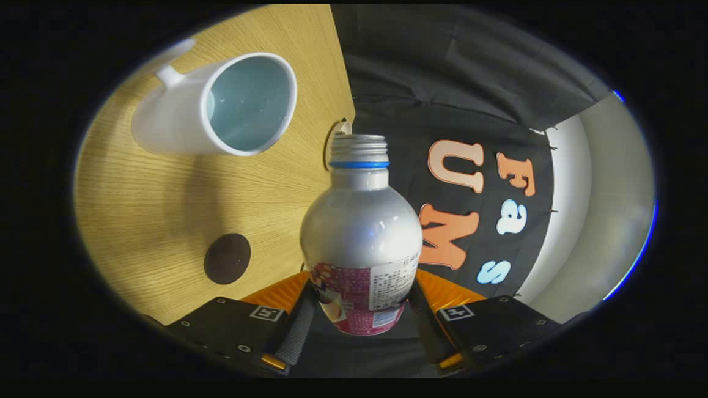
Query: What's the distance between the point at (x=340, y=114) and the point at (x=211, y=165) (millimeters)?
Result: ~609mm
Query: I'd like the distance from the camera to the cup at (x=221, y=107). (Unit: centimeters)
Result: ~13.1cm
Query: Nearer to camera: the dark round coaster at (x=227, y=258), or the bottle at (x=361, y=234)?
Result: the bottle
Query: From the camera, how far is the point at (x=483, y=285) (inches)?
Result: ~27.7in
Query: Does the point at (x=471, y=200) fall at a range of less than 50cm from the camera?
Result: no
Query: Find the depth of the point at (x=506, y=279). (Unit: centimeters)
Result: ~68.9cm
